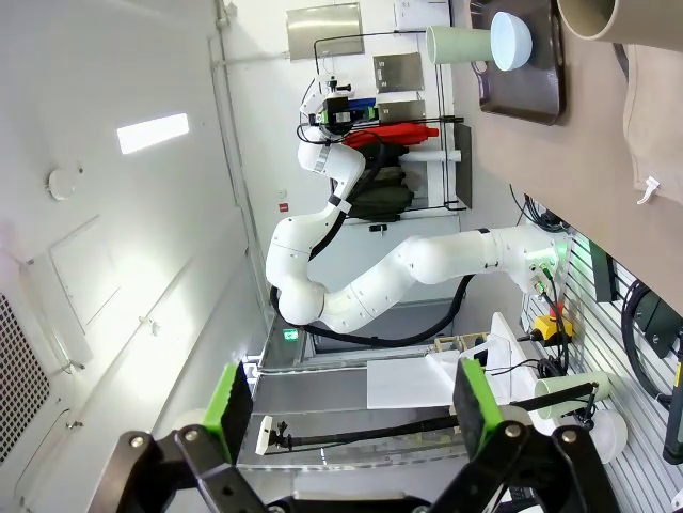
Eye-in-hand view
point <136, 285> distance to camera (meters)	2.05
camera range to point <167, 390> (meters)	2.22
point <446, 27> z distance from camera (meters)	0.66
sensor-to-point <265, 302> distance (meters)	4.57
point <35, 260> range from camera (meters)	1.26
point <238, 238>/point <161, 177> closer to camera	point <161, 177>
